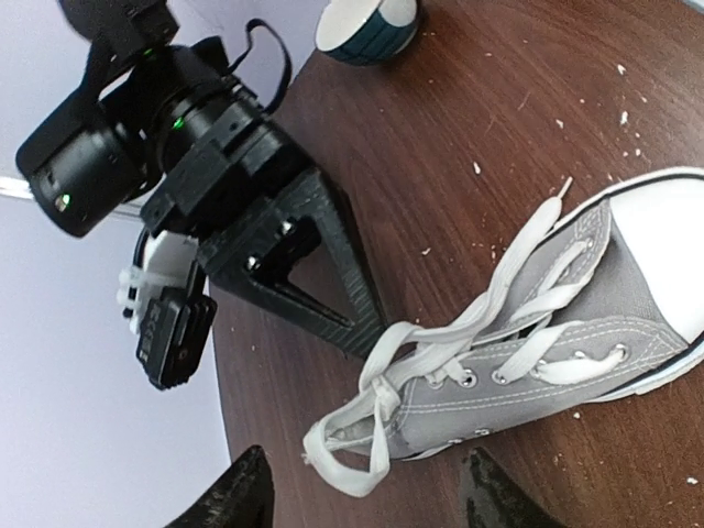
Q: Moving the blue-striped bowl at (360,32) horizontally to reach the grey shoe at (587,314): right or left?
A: right
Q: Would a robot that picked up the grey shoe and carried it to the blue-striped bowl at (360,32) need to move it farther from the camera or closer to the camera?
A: farther
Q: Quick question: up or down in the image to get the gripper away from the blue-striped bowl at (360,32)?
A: down
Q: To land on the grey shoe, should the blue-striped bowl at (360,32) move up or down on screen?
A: down
